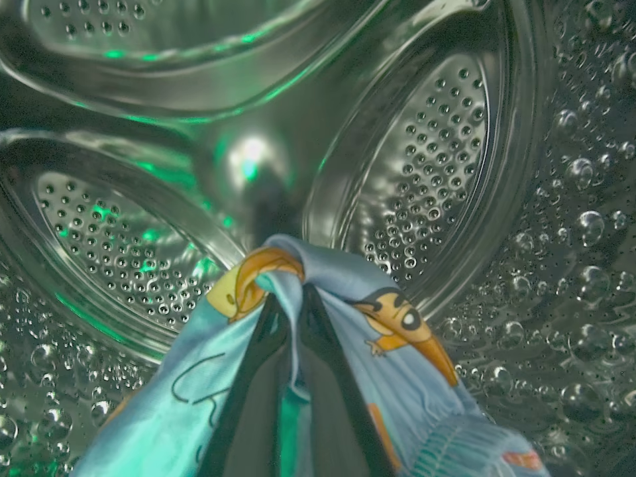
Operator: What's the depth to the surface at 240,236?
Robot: 305 mm
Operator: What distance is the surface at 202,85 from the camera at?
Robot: 247 mm
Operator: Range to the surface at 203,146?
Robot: 270 mm
